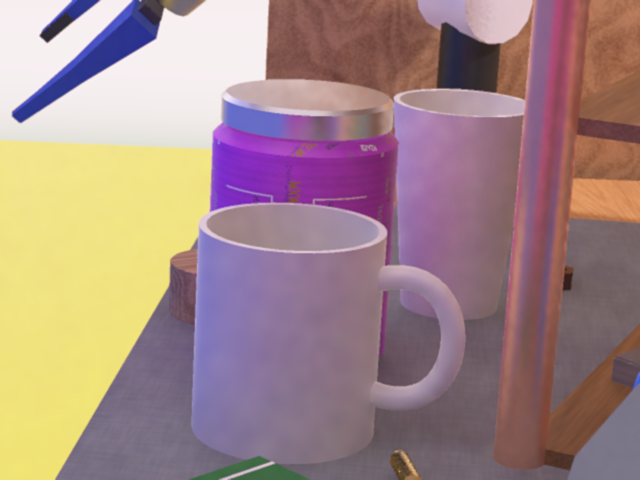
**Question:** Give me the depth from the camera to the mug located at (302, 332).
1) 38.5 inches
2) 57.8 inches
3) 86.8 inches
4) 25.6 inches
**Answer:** 4) 25.6 inches

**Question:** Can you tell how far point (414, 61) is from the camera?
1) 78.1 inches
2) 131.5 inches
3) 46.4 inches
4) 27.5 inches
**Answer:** 3) 46.4 inches

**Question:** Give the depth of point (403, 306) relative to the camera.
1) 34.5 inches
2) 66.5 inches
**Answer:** 1) 34.5 inches

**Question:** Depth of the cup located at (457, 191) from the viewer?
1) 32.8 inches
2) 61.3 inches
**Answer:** 1) 32.8 inches

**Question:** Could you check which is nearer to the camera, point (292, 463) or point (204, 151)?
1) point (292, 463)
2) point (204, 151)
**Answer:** 1) point (292, 463)

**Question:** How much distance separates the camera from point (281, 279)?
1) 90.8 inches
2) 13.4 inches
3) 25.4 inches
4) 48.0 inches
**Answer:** 3) 25.4 inches

